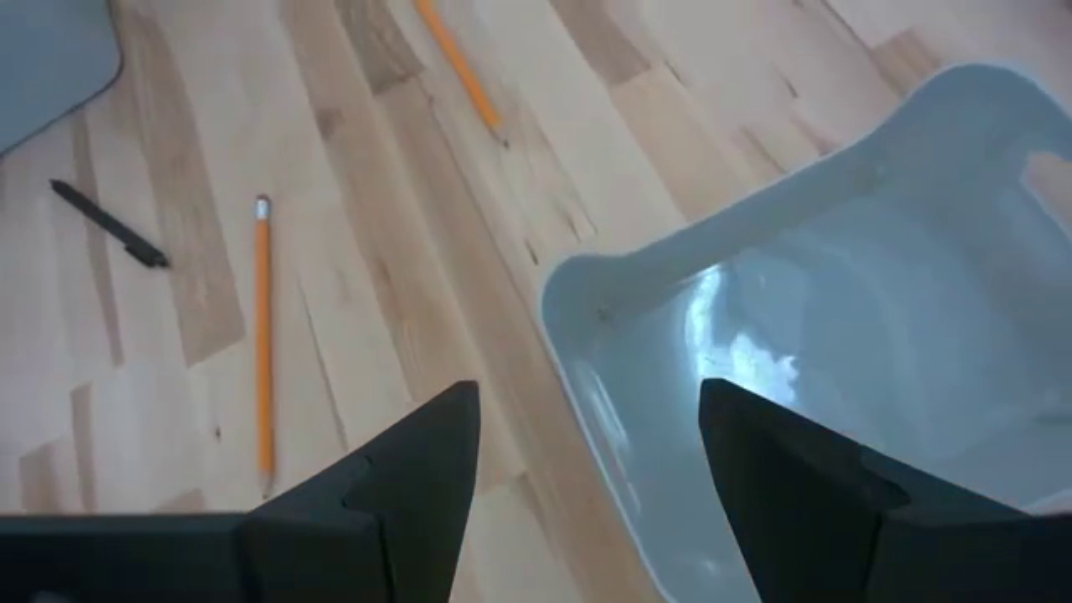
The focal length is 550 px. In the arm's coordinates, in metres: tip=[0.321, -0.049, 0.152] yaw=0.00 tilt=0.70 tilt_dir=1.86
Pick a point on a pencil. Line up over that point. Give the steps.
Pencil: pixel (463, 64)
Where the gripper would land: (637, 443)
Gap right in the image ≈ -0.099 m
Gap up in the image ≈ 0.241 m
Image right, in the arm's axes = (cos(yaw), sin(yaw)) = (cos(0.00), sin(0.00)) = (1.000, 0.000)
Image up, in the arm's axes = (-sin(yaw), cos(yaw)) = (0.000, 1.000)
Move = gap right × image right + gap up × image up = -0.099 × (1.000, 0.000) + 0.241 × (0.000, 1.000) = (-0.099, 0.241) m
Goal = tip + move = (0.321, -0.049) + (-0.099, 0.241) = (0.222, 0.192) m
Distance to move = √((-0.099)² + 0.241²) = 0.261 m
Lined up before the move (within 0.02 m)? 0.261 ≥ 0.02, so no
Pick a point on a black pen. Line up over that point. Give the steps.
Black pen: pixel (139, 248)
Where the gripper would land: (637, 443)
Gap right in the image ≈ -0.327 m
Gap up in the image ≈ 0.131 m
Image right, in the arm's axes = (cos(yaw), sin(yaw)) = (cos(0.00), sin(0.00)) = (1.000, 0.000)
Image up, in the arm's axes = (-sin(yaw), cos(yaw)) = (0.000, 1.000)
Move = gap right × image right + gap up × image up = -0.327 × (1.000, 0.000) + 0.131 × (0.000, 1.000) = (-0.327, 0.131) m
Goal = tip + move = (0.321, -0.049) + (-0.327, 0.131) = (-0.006, 0.082) m
Distance to move = √((-0.327)² + 0.131²) = 0.352 m
Lined up before the move (within 0.02 m)? 0.352 ≥ 0.02, so no
